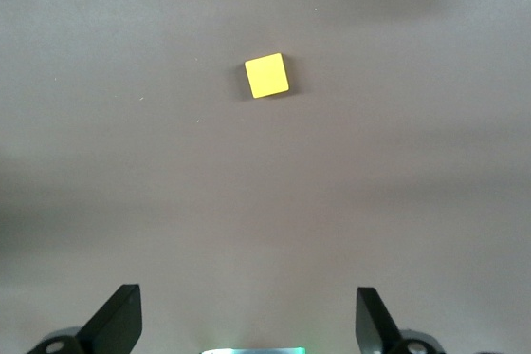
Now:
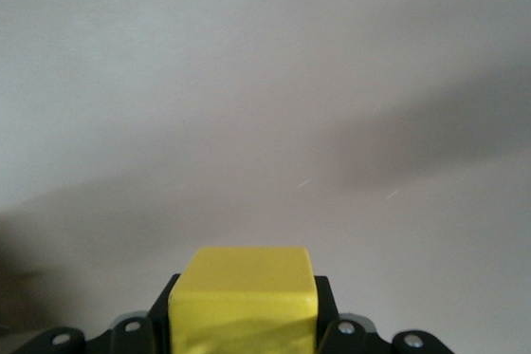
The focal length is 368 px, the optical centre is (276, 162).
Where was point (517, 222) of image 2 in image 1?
[271, 158]
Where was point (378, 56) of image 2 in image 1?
[202, 26]
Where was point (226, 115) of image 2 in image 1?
[100, 37]
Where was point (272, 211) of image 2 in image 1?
[118, 114]
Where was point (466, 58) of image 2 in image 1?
[251, 42]
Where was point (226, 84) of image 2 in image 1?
[105, 17]
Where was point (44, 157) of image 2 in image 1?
out of view
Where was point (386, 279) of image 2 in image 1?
[186, 184]
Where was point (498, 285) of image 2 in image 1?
[257, 203]
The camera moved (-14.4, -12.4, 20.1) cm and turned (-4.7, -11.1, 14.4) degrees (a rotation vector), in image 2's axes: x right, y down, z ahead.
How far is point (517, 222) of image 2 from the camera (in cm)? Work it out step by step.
Match in image 1: (271, 158)
Lens distortion: small
Without the rotation = (271, 158) rotated by (4.7, 11.1, -14.4) degrees = (338, 120)
Parallax in x = 338 − 517 = -179 px
Pixels from centre = 338 − 276 = 62 px
Depth = (focal length × move right − pixels from centre × move ahead) ÷ parallax = (368 × (-14.4) − 62 × 20.1) ÷ (-179) = (-5299.2 − 1246.2) ÷ (-179) = -6545.4 ÷ (-179) = 36.6 cm
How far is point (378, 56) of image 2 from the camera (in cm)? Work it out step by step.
Match in image 1: (202, 26)
Lens distortion: small
Without the rotation = (202, 26) rotated by (4.7, 11.1, -14.4) degrees = (237, 9)
Parallax in x = 237 − 378 = -141 px
Pixels from centre = 237 − 276 = -39 px
Depth = (focal length × move right − pixels from centre × move ahead) ÷ parallax = (368 × (-14.4) − (-39) × 20.1) ÷ (-141) = (-5299.2 − (-783.9)) ÷ (-141) = -4515.3 ÷ (-141) = 32.0 cm
